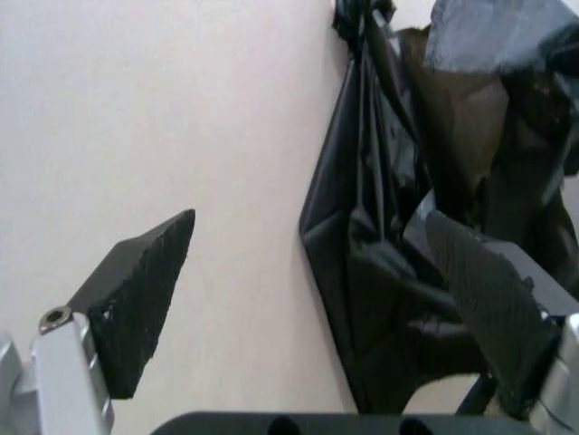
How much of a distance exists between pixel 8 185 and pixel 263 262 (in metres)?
0.215

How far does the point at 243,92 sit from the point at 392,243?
0.703 ft

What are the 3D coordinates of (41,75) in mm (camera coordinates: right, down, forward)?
(-187, -82, 216)

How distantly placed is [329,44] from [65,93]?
27.2cm

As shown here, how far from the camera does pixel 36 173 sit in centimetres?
21.7

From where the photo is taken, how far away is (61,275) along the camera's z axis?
0.228 m

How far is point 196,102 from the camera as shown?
276mm

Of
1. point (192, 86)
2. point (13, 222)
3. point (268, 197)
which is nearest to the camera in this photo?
point (13, 222)

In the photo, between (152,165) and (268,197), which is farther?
(268,197)

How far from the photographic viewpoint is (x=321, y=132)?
35.1 centimetres

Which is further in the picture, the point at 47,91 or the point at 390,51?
the point at 390,51

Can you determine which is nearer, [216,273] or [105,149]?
[105,149]

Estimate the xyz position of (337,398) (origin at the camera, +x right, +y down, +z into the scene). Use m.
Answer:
(0.063, 0.174, 0.380)

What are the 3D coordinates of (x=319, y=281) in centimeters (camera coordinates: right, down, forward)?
(3.6, 5.4, 34.2)

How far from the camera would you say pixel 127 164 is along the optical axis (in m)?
0.248

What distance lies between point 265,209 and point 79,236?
0.168 metres

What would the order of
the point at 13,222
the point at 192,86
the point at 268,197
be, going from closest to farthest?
the point at 13,222 → the point at 192,86 → the point at 268,197

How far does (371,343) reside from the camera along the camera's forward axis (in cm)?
36.2

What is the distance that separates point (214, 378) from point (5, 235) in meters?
0.193

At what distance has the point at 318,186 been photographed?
334 mm

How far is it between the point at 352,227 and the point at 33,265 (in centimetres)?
29.8

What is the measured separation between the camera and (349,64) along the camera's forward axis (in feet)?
1.143

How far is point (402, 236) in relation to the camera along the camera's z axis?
1.155 ft
